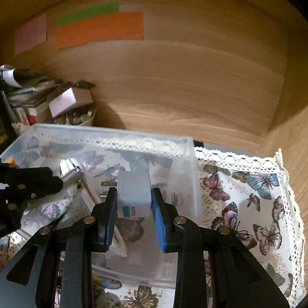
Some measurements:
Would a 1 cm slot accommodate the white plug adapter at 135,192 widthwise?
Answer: no
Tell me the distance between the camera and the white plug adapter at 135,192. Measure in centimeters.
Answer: 11.5 cm from the camera.
